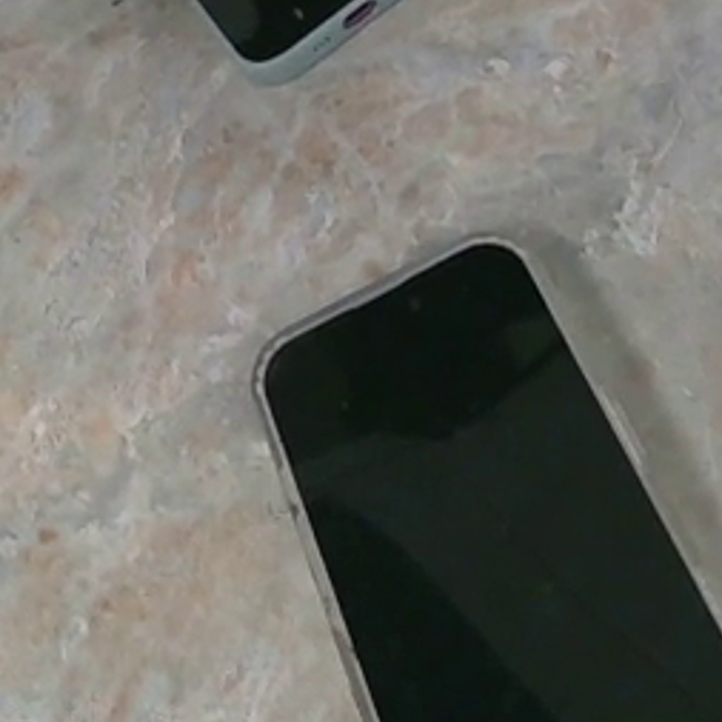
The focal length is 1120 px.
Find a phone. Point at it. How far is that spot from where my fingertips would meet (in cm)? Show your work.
Where the fingertips would meet: at (326, 623), depth: about 9.5 cm
Phone: at (566, 720), depth: about 21.3 cm
Ahead = object depth - fingertip depth = 21.3 - 9.5 = 11.8 cm
Right of the fingertips: about 4.9 cm
Down from the fingertips: about 6.2 cm
Straight-line distance = sqrt(ahead^2 + right^2 + down^2) = sqrt(11.8^2 + 4.9^2 + 6.2^2) = 14.2 cm
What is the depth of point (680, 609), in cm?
21.4
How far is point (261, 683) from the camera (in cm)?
24.9
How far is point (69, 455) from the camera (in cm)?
29.6
